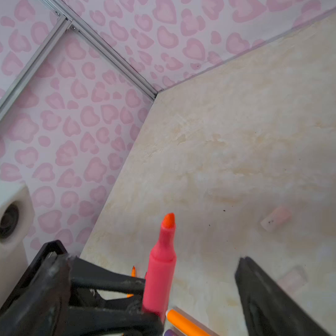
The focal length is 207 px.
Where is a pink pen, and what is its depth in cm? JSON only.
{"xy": [160, 279], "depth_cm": 11.5}
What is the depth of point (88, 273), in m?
0.147
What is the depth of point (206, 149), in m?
0.444
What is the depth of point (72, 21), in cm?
70.0
